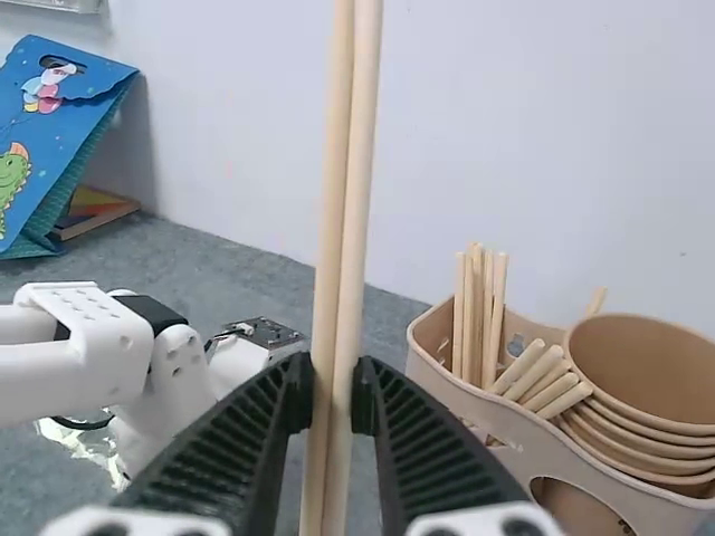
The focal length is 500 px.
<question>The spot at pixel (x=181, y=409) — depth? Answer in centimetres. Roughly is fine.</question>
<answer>Maybe 24 centimetres.</answer>
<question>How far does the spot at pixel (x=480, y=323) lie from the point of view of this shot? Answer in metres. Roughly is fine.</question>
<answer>Maybe 0.28 metres.</answer>
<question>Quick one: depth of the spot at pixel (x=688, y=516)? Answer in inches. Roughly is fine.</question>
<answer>It's about 8 inches away.</answer>
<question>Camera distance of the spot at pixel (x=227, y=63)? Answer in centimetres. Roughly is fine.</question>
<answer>Roughly 55 centimetres.</answer>
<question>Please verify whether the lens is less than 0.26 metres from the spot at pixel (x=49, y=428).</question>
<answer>No</answer>
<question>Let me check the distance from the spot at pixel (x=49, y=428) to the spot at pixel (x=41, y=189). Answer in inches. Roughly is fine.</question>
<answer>roughly 10 inches</answer>
